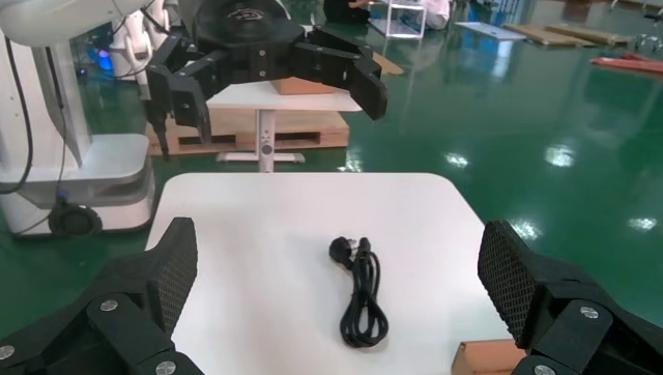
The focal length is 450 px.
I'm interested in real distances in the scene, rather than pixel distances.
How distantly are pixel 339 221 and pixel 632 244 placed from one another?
6.415ft

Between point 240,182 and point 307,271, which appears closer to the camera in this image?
point 307,271

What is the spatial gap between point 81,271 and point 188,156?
3.249 feet

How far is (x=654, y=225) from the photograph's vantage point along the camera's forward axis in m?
2.28

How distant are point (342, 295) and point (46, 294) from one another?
1.51m

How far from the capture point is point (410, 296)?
63.8 cm

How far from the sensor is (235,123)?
2.60m

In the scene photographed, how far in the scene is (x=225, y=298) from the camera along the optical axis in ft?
2.06

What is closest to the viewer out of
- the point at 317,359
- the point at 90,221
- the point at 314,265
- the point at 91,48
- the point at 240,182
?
the point at 317,359

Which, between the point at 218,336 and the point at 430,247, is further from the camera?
the point at 430,247

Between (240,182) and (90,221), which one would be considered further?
(90,221)

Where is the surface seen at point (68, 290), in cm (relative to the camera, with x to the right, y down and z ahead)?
(-100.9, 39.5, 166.9)

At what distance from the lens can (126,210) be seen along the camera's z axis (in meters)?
1.88

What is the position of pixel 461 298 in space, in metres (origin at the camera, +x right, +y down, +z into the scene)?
(0.182, 0.157, 0.638)

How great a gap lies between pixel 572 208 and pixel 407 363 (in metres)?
2.17

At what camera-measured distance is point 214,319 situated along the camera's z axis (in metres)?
0.59

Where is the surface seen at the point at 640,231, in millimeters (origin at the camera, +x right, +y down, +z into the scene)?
(1498, 215, 2231)

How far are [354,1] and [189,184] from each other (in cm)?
443.7

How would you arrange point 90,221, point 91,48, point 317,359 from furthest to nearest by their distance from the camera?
point 91,48 > point 90,221 > point 317,359

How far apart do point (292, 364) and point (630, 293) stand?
1.86 m

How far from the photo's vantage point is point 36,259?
5.954 ft

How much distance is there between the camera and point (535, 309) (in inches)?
4.77

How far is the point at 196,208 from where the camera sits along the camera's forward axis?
82.0 centimetres
